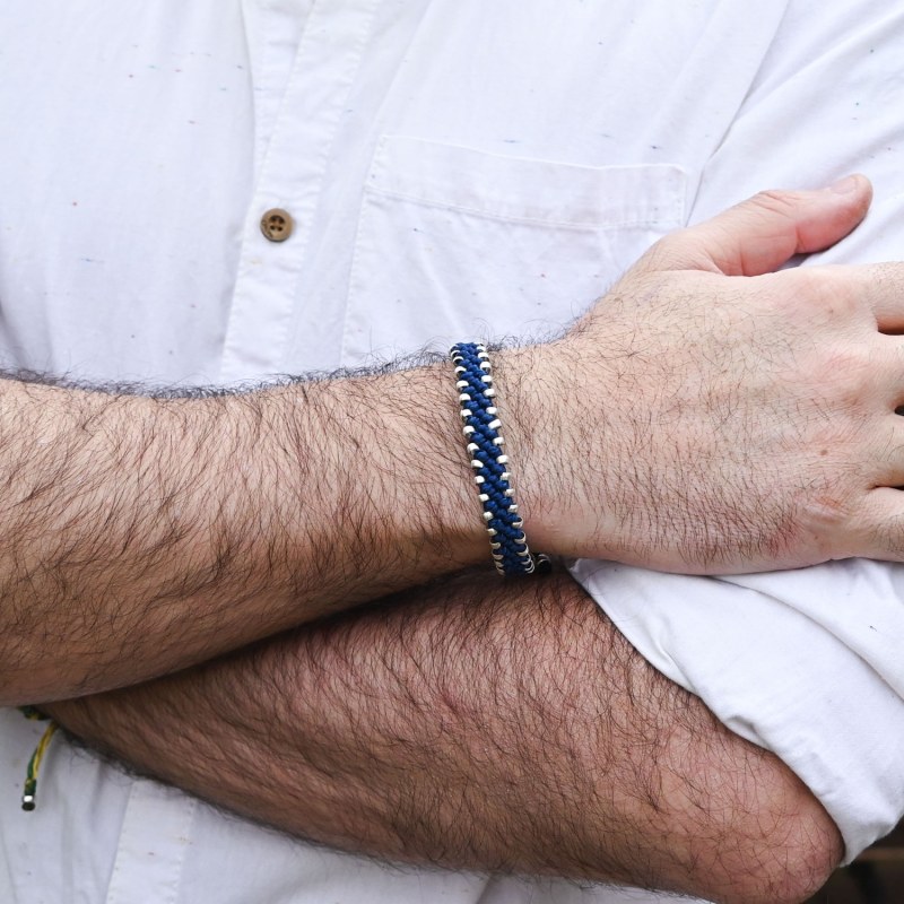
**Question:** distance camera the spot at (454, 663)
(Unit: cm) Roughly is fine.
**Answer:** Approximately 44 cm.

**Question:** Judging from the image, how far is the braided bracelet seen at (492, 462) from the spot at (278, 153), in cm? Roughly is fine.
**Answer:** My estimate is 14 cm.

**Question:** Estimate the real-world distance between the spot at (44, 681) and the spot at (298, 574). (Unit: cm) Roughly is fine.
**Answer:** Estimated: 8 cm.

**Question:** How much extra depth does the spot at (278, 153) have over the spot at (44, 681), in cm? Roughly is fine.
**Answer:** by 7 cm

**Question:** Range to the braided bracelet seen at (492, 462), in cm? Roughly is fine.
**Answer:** Maybe 44 cm.

